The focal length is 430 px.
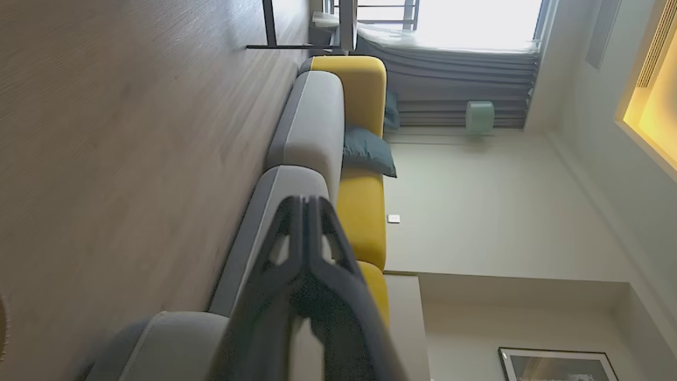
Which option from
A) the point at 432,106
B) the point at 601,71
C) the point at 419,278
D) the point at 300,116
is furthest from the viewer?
the point at 432,106

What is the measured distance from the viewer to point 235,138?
1.59m

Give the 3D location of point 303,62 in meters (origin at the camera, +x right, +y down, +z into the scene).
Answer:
(-0.259, -0.913, 2.969)

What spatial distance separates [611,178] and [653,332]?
107.5 cm

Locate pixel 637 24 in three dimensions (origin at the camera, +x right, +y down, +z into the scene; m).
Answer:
(1.926, -1.069, 2.724)

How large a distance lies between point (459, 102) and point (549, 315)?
1.86m

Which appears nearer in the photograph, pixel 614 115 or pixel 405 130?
pixel 614 115

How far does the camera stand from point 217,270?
4.805ft

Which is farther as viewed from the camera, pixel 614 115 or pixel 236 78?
pixel 614 115

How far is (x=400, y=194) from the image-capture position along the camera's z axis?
10.225 feet

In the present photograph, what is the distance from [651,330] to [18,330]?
9.268 feet

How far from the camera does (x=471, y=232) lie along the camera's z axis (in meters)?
2.84

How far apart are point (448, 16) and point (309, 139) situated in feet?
7.17

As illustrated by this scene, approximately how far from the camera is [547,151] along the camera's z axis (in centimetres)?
360.9

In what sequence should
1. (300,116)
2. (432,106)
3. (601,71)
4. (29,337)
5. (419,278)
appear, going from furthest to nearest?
1. (432,106)
2. (601,71)
3. (419,278)
4. (300,116)
5. (29,337)

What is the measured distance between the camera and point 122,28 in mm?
822

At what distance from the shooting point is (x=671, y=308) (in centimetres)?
240.6

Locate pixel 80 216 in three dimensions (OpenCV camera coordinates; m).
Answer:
(-0.457, 0.047, 0.736)

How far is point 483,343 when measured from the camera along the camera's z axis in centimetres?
254.5

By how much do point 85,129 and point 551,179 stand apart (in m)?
3.29

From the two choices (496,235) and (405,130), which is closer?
(496,235)

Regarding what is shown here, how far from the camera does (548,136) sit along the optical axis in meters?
3.78

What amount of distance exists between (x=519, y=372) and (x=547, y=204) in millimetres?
1205
